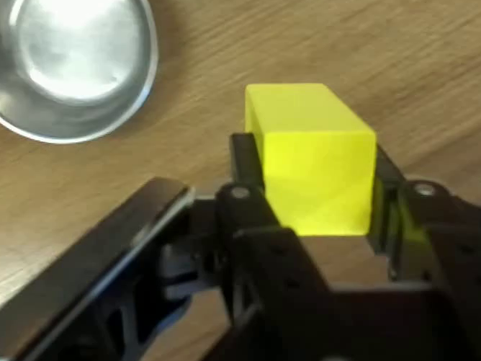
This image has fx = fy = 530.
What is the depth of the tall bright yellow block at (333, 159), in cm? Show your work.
Actual size ≈ 3.1 cm
Edge pixels: (261, 159), (376, 159)
Apparent size = 376 − 261 = 115 px
Depth = focal length × actual size ÷ apparent size = 530 × 3.1 ÷ 115 = 14.3 cm
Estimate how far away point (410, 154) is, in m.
0.35
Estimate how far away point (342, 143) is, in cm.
14.4
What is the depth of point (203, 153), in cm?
35.8
